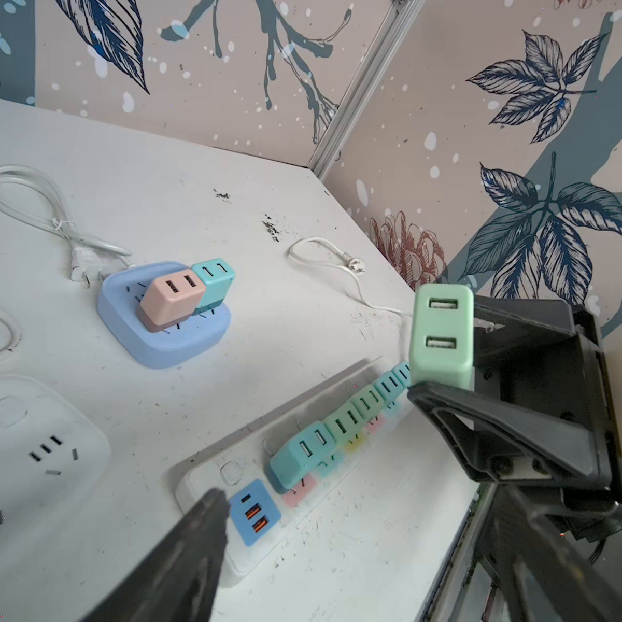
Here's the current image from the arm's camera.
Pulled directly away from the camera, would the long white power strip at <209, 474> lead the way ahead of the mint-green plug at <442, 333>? yes
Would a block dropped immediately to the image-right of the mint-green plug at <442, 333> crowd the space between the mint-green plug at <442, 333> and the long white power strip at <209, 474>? no
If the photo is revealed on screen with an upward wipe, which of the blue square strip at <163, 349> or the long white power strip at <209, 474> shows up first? the long white power strip
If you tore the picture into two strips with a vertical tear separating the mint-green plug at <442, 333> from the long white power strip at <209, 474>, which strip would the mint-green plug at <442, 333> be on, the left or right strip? right
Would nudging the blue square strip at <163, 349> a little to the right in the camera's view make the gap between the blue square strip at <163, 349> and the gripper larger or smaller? smaller
